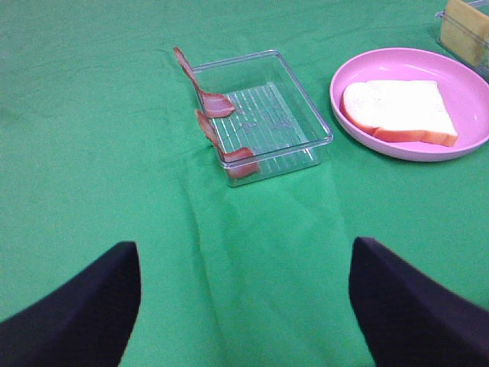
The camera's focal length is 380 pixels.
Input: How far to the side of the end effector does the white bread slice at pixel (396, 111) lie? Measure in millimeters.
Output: right: 200 mm
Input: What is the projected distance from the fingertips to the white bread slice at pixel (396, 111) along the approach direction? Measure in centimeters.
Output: approximately 37.2 cm
